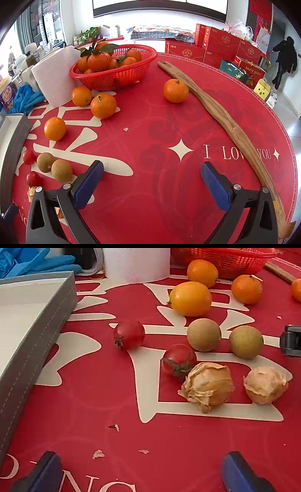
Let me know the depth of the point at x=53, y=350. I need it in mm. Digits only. 176
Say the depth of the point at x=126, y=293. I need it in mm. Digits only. 242
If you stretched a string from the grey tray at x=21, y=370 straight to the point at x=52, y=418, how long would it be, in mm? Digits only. 38
